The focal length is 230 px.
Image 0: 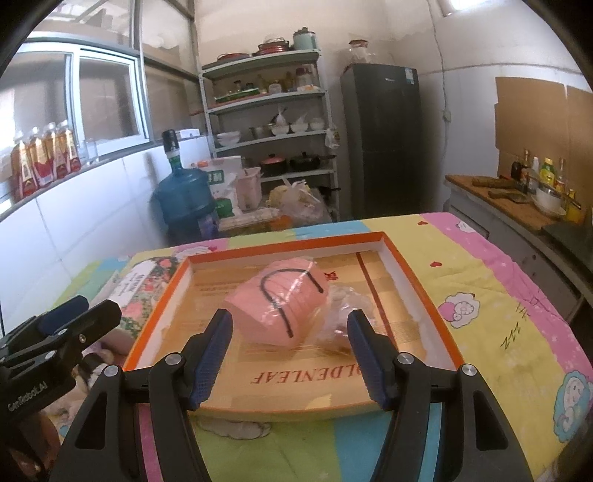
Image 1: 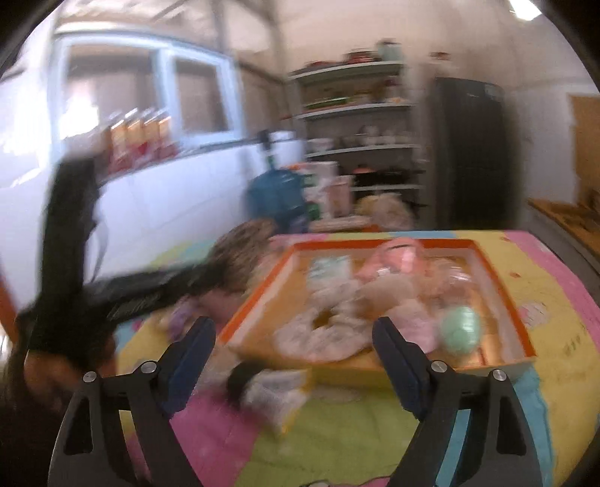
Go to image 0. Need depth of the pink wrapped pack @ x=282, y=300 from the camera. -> 20 centimeters.
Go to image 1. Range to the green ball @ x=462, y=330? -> 14 centimeters.
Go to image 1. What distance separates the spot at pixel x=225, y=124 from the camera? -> 105 centimeters.
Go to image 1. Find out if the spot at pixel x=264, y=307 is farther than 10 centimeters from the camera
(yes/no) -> Yes.
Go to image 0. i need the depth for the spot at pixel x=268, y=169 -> 185 centimeters.
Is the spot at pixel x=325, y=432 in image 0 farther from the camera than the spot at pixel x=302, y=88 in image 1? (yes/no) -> No.
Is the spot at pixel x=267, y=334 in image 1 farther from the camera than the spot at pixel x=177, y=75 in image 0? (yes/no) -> No.
